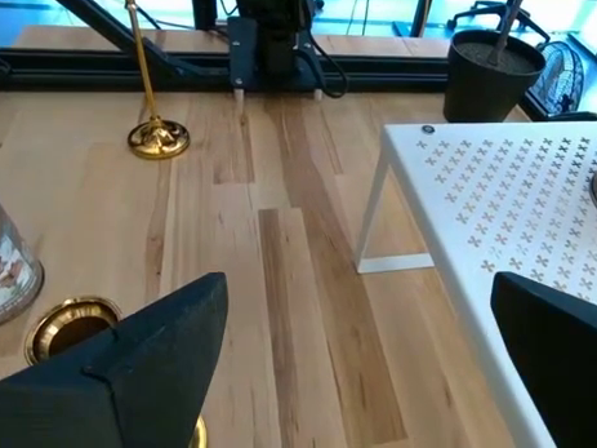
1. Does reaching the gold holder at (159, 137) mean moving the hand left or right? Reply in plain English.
The lateral correction needed for the gold holder at (159, 137) is to the left.
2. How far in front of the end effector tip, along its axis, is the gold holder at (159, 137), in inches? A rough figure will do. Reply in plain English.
The fingertips would come level with the gold holder at (159, 137) after a forward move of 15 inches.
